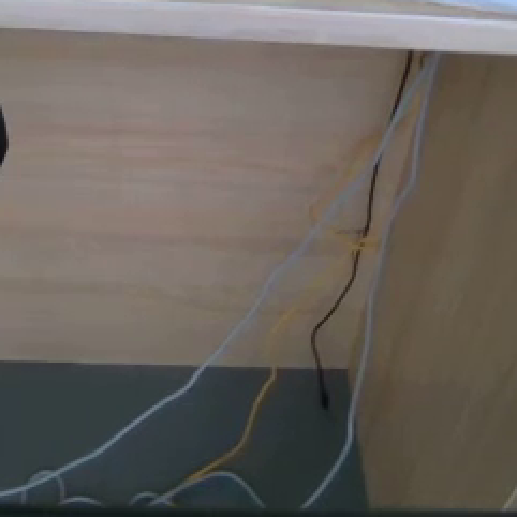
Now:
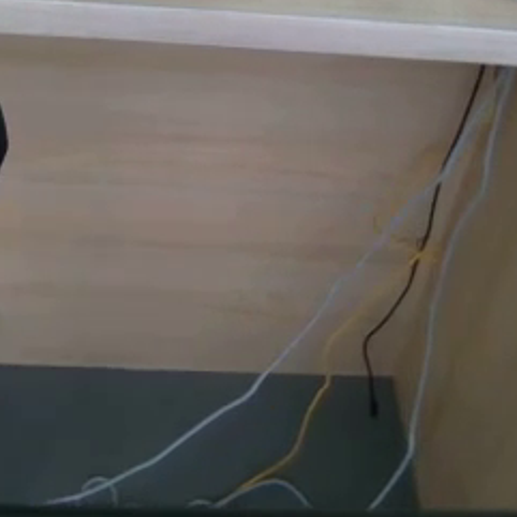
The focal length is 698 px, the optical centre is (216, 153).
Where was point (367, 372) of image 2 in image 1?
[316, 364]
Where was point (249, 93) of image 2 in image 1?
[178, 85]
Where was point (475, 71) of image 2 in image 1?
[394, 59]
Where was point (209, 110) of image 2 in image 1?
[139, 102]
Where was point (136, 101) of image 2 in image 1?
[66, 94]
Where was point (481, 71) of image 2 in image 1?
[403, 59]
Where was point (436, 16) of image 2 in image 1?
out of view
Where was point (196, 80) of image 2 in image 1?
[123, 72]
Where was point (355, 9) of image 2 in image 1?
out of view
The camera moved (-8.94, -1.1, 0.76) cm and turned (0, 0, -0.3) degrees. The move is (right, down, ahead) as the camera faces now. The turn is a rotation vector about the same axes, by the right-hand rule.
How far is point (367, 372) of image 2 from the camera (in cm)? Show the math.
In image 1: (316, 364)
Lens distortion: small
Corrected for the turn = (316, 364) rotated by (0, 0, 0.3) degrees = (315, 365)
Disparity in x = 315 - 367 = -52 px
Pixels from centre = 315 - 216 = 99 px
Depth = (focal length * move right - pixels from centre * move ahead) / disparity = (698 * (-8.94) - 99 * 0.76) / (-52) = (-6240.12 - 75.24) / (-52) = -6315.36 / (-52) = 121.4 cm
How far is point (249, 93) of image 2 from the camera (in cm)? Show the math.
In image 1: (178, 85)
Lens distortion: small
Corrected for the turn = (178, 85) rotated by (0, 0, 0.3) degrees = (178, 85)
Disparity in x = 178 - 249 = -71 px
Pixels from centre = 178 - 216 = -38 px
Depth = (focal length * move right - pixels from centre * move ahead) / disparity = (698 * (-8.94) - (-38) * 0.76) / (-71) = (-6240.12 - (-28.88)) / (-71) = -6211.24 / (-71) = 87.5 cm
